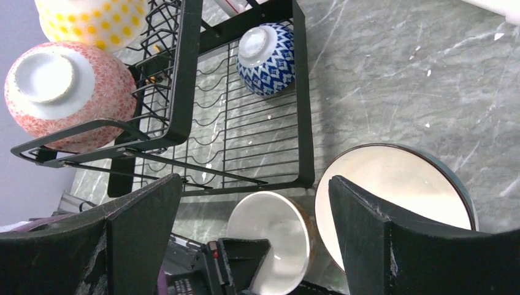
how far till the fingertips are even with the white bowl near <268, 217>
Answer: Close to 7.4 cm.
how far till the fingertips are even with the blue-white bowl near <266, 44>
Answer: Close to 26.8 cm.
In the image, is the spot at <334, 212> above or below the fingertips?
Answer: The spot at <334, 212> appears below the fingertips in the image.
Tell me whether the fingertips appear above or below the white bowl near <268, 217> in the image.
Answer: The fingertips appear above the white bowl near <268, 217> in the image.
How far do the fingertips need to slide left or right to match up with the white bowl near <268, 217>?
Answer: 1.0 cm right.
